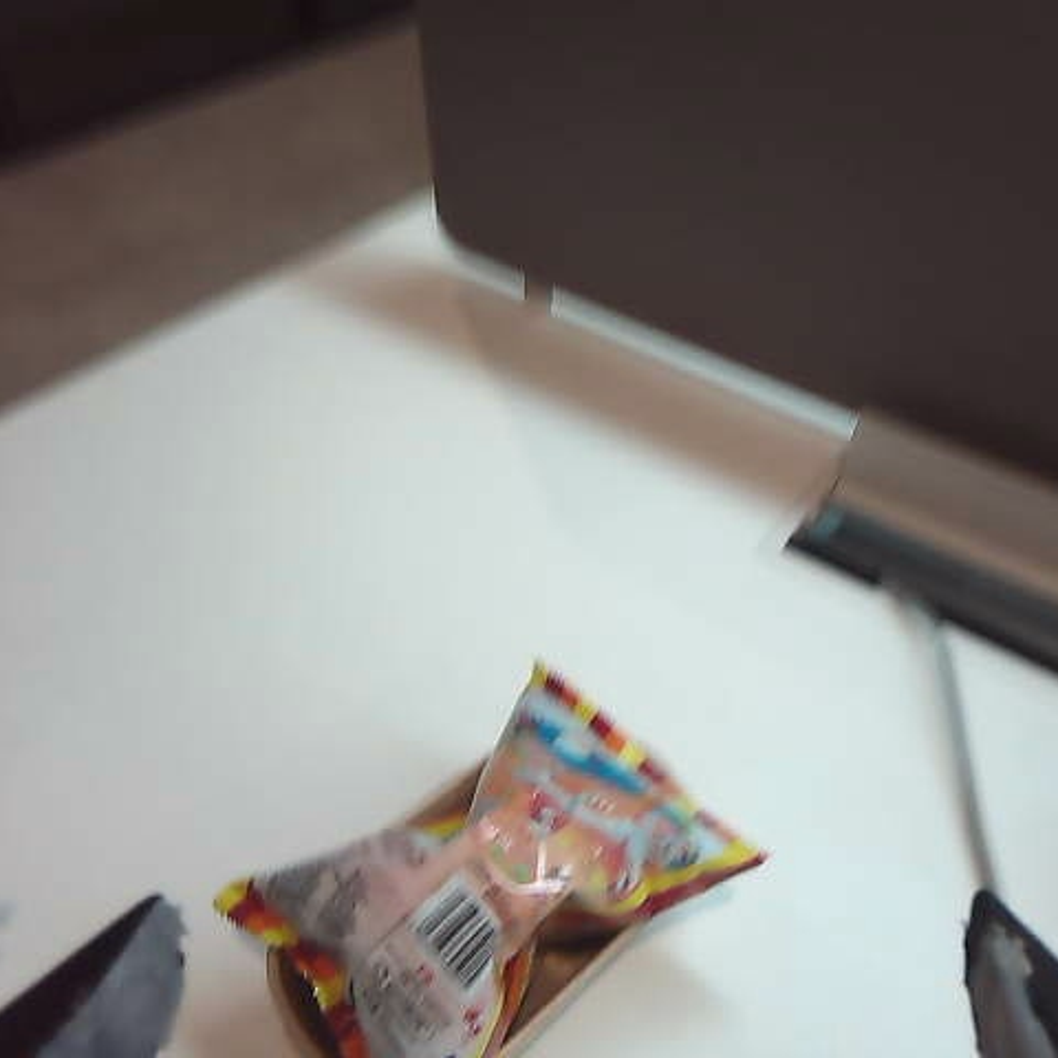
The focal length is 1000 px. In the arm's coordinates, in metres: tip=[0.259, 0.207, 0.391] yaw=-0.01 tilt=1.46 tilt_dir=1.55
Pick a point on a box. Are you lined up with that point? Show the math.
Box: pixel (602, 962)
Where the gripper would land, going straight down: below the picture
Offset right in the picture: about -0.001 m
Offset up in the picture: about 0.184 m
Picture right, in the arm's axes = (cos(yaw), sin(yaw)) = (cos(-0.01), sin(-0.01)) = (1.000, -0.010)
Picture up, in the arm's axes = (-sin(yaw), cos(yaw)) = (0.010, 1.000)
Move = offset right * picture right + offset up * picture up = -0.001 * (1.000, -0.010) + 0.184 * (0.010, 1.000) = (0.001, 0.184) m
New position = tip + move = (0.259, 0.207) + (0.001, 0.184) = (0.260, 0.391) m
Length of the move = sqrt(0.001^2 + 0.184^2) = 0.184 m
Lined up (within 0.02 m)? 0.184 >= 0.02, so no
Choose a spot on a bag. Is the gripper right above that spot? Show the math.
Bag: pixel (510, 871)
Where the gripper would land, going straight down: below the picture
Offset right in the picture: about -0.036 m
Offset up in the picture: about 0.161 m
Picture right, in the arm's axes = (cos(yaw), sin(yaw)) = (cos(-0.01), sin(-0.01)) = (1.000, -0.010)
Picture up, in the arm's axes = (-sin(yaw), cos(yaw)) = (0.010, 1.000)
Move = offset right * picture right + offset up * picture up = -0.036 * (1.000, -0.010) + 0.161 * (0.010, 1.000) = (-0.034, 0.161) m
New position = tip + move = (0.259, 0.207) + (-0.034, 0.161) = (0.225, 0.368) m
Length of the move = sqrt((-0.034)^2 + 0.161^2) = 0.165 m
Lined up (within 0.02 m)? 0.165 >= 0.02, so no
